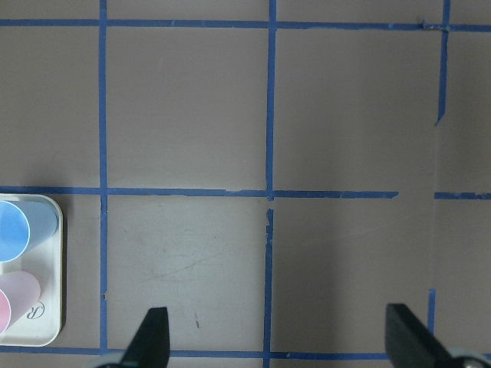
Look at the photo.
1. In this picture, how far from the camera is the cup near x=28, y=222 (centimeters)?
That's 43.0 cm.
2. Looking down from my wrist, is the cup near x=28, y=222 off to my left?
Yep
